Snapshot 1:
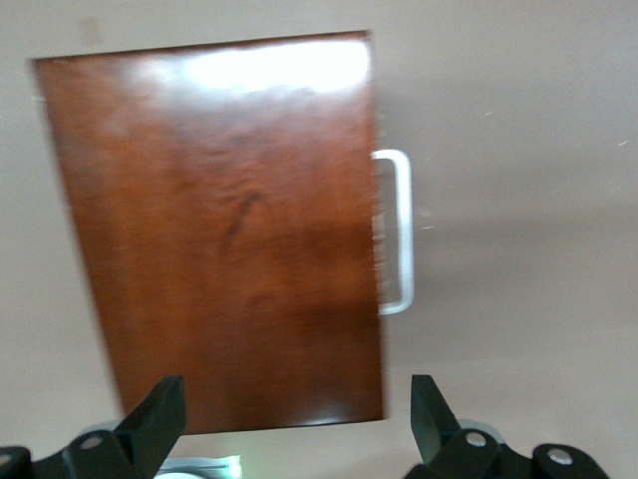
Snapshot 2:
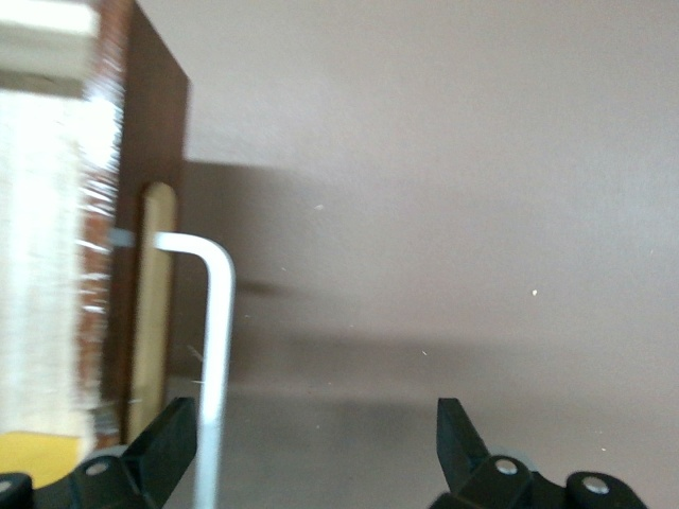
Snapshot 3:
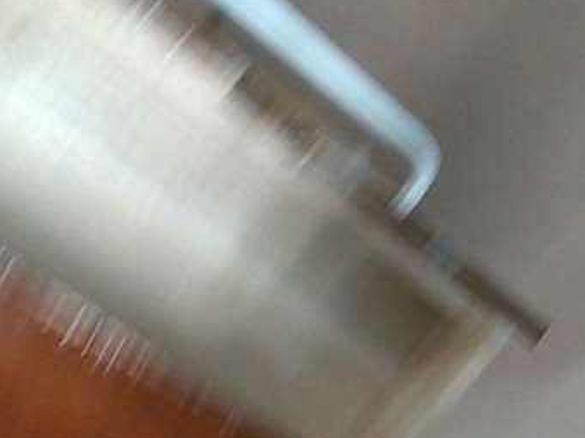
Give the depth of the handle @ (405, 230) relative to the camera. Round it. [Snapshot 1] about 0.53 meters
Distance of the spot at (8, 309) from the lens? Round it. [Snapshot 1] about 0.57 meters
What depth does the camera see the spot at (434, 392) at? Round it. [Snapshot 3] about 0.37 meters
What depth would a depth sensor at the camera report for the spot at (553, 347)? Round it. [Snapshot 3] about 0.53 meters
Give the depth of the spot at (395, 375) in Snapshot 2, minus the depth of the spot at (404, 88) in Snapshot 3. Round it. -0.14 meters
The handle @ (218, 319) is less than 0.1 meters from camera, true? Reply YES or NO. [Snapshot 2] NO
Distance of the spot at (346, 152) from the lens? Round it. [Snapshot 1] about 0.31 meters
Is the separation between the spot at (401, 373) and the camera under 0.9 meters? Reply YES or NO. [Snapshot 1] YES
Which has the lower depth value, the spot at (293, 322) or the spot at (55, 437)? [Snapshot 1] the spot at (293, 322)
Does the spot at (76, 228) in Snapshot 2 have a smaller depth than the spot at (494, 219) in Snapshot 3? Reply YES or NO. YES
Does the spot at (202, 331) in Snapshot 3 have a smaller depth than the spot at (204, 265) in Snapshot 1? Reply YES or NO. NO
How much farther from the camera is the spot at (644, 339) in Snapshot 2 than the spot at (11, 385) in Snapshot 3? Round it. 0.08 meters
